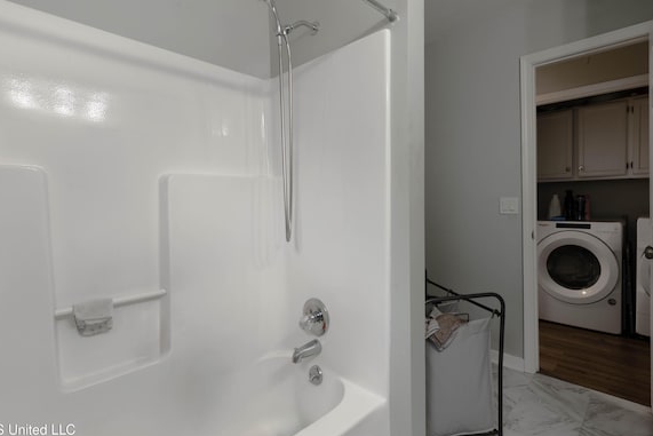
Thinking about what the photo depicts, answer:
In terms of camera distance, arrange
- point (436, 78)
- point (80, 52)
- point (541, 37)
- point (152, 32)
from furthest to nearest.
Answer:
point (436, 78), point (541, 37), point (152, 32), point (80, 52)

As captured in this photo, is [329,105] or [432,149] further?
[432,149]

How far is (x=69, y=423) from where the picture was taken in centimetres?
98

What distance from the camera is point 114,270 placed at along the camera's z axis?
109 cm

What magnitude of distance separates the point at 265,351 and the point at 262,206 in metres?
0.62

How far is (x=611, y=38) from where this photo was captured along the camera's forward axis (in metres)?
1.75

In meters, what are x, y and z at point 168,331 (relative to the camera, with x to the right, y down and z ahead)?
(-0.55, 0.39, 1.17)

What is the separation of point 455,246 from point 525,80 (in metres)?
1.23

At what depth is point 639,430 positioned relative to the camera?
1573 mm

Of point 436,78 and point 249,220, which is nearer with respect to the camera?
point 249,220

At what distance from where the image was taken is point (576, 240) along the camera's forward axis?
2.69 meters

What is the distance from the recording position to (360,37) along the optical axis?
3.70 feet

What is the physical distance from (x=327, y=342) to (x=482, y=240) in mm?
1600

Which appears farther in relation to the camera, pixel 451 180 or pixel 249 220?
pixel 451 180

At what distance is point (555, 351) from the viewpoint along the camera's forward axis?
7.87ft

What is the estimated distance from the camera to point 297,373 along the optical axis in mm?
1303

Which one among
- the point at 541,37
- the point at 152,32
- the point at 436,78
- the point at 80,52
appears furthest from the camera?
the point at 436,78

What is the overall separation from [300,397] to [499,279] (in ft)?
5.38

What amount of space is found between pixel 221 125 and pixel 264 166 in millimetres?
251

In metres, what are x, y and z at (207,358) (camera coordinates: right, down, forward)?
(-0.44, 0.52, 1.25)

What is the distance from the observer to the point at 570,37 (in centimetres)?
189

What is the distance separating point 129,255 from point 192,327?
0.34 m

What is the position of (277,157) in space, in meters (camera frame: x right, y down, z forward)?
(-0.22, -0.27, 1.45)
